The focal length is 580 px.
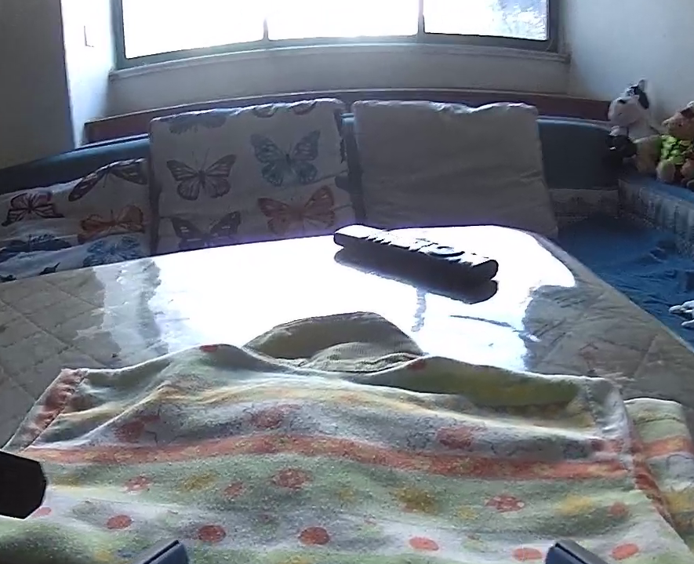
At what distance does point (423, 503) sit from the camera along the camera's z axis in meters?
0.193

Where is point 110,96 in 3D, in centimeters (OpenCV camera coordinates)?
(-103.6, -86.9, 236.7)

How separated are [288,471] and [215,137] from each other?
165.7cm

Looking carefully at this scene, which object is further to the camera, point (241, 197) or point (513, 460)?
point (241, 197)

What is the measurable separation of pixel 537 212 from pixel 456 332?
1.511 meters

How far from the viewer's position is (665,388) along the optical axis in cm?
29.3

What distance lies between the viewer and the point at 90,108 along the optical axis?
6.878 ft

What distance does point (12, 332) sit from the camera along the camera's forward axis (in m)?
0.428

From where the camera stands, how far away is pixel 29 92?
5.925 feet

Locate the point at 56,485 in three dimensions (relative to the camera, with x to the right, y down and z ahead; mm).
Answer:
(-120, 78, 207)

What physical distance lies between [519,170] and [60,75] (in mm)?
1589

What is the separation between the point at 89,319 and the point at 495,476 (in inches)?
13.78

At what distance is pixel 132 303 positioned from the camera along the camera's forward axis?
0.458 meters

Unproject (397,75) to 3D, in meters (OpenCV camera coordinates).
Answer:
(0.213, -0.936, 2.507)

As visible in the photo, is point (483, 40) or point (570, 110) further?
point (483, 40)

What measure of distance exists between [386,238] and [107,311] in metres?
0.248

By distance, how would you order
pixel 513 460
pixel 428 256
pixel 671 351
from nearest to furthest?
pixel 513 460, pixel 671 351, pixel 428 256

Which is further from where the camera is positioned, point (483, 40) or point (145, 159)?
point (483, 40)

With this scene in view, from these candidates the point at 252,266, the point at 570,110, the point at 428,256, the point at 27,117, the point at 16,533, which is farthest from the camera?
the point at 570,110

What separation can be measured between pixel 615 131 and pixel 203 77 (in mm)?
1677

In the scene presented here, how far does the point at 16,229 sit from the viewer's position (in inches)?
65.99

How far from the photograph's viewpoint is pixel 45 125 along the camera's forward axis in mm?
1854

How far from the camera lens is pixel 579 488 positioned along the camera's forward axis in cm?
19.7
